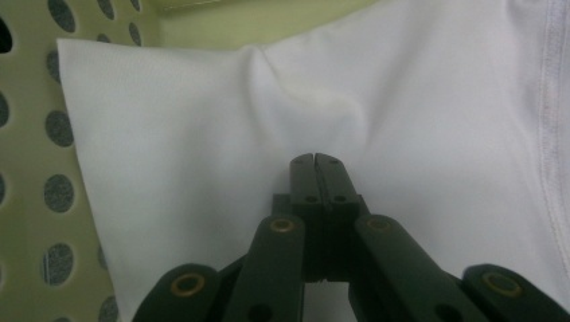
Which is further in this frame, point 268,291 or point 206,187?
point 206,187

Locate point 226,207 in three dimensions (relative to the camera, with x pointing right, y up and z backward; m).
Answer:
(-0.020, -0.017, -0.103)

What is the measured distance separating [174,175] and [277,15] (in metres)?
0.082

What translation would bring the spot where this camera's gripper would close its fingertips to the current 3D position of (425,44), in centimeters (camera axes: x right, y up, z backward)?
(4.7, 5.4, -0.5)

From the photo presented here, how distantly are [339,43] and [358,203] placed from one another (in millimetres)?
78

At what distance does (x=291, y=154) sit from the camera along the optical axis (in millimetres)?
108

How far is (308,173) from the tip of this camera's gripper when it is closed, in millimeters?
21

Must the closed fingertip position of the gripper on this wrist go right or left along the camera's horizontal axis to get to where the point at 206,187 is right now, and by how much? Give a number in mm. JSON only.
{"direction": "left", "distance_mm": 37}

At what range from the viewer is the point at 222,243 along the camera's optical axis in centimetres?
10.3

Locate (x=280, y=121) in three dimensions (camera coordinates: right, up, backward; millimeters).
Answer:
(-1, 14, -105)

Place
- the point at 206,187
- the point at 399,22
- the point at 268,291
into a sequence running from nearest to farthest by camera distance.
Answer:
the point at 268,291
the point at 206,187
the point at 399,22

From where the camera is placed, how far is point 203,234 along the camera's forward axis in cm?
10.0

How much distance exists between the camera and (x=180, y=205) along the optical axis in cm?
9.8

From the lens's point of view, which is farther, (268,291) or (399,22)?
(399,22)

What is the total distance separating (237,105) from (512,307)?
0.291ft

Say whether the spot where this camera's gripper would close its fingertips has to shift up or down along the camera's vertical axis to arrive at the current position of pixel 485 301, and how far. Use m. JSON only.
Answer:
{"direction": "down", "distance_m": 0.020}

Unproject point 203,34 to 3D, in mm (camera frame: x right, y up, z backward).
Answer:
(-35, 55, -126)

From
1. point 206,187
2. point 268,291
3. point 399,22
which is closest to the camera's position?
point 268,291

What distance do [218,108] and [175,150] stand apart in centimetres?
2.0

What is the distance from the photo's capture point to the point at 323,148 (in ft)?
0.351

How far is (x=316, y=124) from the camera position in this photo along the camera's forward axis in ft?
0.344

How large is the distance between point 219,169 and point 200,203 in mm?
13

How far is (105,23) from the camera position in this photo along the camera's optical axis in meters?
0.089

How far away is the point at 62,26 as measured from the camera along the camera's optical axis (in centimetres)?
7.3

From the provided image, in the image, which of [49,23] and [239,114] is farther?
[239,114]

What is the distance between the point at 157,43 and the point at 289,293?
0.115 metres

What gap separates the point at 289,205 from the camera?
0.284ft
